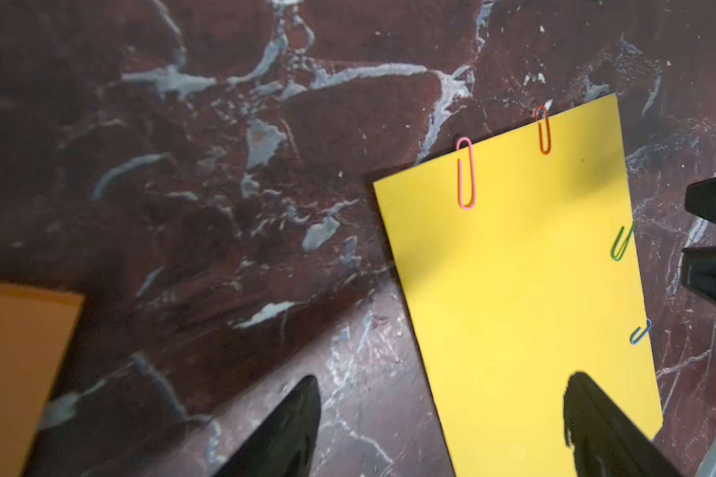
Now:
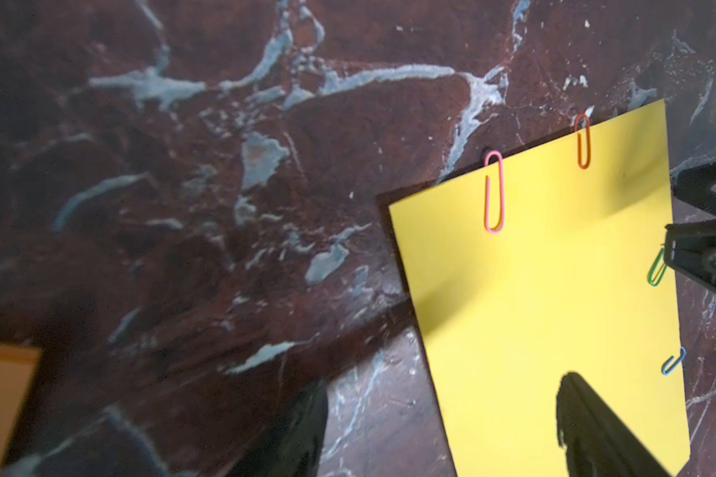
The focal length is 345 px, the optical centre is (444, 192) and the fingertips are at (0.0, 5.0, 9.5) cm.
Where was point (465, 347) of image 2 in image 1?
[446, 313]
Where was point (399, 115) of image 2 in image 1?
[379, 106]
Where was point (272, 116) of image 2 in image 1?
[271, 106]
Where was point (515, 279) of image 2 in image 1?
[488, 252]
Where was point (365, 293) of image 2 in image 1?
[355, 261]
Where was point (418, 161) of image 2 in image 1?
[397, 146]
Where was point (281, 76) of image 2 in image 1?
[279, 73]
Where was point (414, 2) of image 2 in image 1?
[389, 11]
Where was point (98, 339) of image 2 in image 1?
[127, 294]
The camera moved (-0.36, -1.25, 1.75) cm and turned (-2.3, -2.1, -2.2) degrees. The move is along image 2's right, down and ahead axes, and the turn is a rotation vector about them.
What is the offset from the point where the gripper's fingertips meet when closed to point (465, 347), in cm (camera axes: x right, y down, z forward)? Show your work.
Same point in image 1: (446, 313)
Lens distortion: small
Without the rotation = (446, 313) rotated by (2.3, 2.1, 2.2) degrees = (454, 298)
Shift in y = 298 − 347 = -49 px
Pixels from centre = 298 − 192 = 106 px
Depth = (focal length × move down − pixels from centre × move ahead) ÷ shift = (345 × (-1.25) − 106 × 1.75) ÷ (-49) = (-431.25 − 185.5) ÷ (-49) = -616.75 ÷ (-49) = 12.6 cm
Right of the camera ≈ 0.8 cm
Down from the camera ≈ 5.3 cm
From the fingertips = (right, down, depth) − fingertips = (0.8, 5.3, 12.6) − (0.0, 5.0, 9.5) = (0.8, 0.3, 3.1) cm
Between the fingers? no
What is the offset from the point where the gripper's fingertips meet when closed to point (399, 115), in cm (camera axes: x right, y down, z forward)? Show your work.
Same point in image 1: (379, 106)
Lens distortion: small, but non-square pixels can throw off triangulation
Depth by eye ≈ 10.7 cm
Right of the camera ≈ -1.4 cm
Down from the camera ≈ -2.2 cm
From the fingertips = (right, down, depth) − fingertips = (-1.4, -2.2, 10.7) − (0.0, 5.0, 9.5) = (-1.4, -7.2, 1.2) cm
Between the fingers? no
